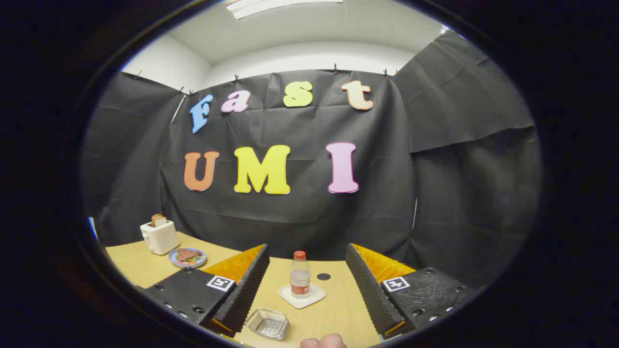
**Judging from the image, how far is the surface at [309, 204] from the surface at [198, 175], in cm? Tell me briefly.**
distance from the surface at [309, 204] to the surface at [198, 175] is roughly 70.8cm

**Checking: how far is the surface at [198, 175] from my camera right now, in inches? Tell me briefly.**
The camera is separated from the surface at [198, 175] by 30.2in.

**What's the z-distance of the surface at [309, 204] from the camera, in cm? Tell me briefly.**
The surface at [309, 204] lies at roughly 74.8cm from the camera.

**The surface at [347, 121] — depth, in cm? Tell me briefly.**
From where the picture was taken, the surface at [347, 121] is about 75.0cm away.

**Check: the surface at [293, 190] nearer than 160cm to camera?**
yes

